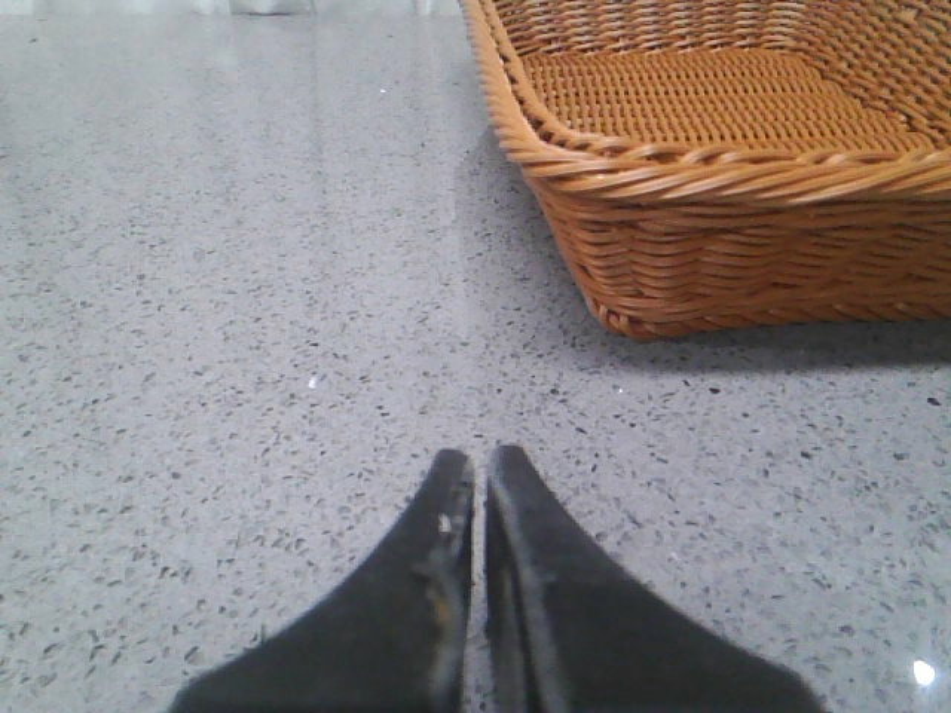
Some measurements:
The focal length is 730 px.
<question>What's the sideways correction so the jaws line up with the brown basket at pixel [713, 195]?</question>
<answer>right by 5.6 centimeters</answer>
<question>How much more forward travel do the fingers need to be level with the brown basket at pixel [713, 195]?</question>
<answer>approximately 7.0 centimeters</answer>
